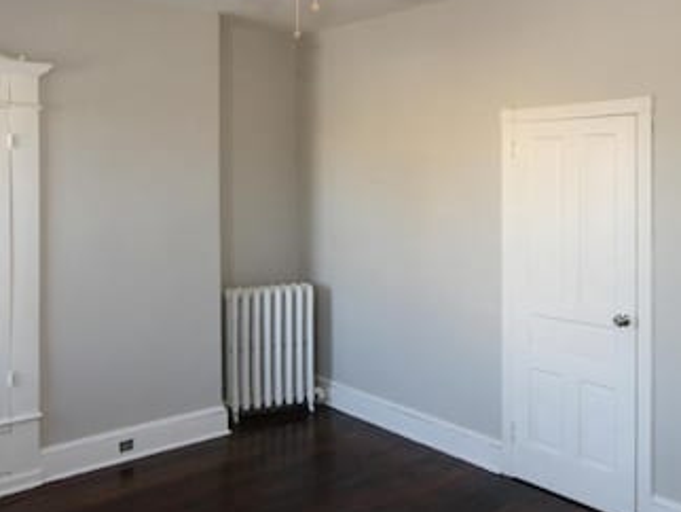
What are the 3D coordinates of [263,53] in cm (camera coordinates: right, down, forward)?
(-59, -152, 500)

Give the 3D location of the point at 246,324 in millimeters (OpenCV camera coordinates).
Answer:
(-681, 488, 4737)

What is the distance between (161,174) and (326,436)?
205 cm

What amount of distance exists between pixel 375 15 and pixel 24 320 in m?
2.97

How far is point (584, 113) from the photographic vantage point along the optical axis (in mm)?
3505

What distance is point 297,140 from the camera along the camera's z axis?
5.28 m

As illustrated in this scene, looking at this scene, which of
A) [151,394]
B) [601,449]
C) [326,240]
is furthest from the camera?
[326,240]

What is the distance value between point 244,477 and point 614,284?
7.47 feet

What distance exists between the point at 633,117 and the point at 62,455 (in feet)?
11.7

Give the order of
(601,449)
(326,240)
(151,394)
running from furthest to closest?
(326,240) > (151,394) > (601,449)

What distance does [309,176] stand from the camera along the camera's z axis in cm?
524

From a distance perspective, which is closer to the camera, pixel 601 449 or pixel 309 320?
pixel 601 449

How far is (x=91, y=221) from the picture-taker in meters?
3.92

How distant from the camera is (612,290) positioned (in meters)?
3.46

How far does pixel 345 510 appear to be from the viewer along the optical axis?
346cm

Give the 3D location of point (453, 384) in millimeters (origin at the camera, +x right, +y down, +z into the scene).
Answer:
(700, 805, 4277)

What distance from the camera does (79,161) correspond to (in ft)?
12.6

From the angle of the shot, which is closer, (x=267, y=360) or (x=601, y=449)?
(x=601, y=449)

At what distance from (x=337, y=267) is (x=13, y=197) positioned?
236 cm

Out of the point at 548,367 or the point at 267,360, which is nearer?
the point at 548,367

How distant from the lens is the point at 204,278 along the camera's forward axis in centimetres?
448

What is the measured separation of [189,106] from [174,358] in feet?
5.43

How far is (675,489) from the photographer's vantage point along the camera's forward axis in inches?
128
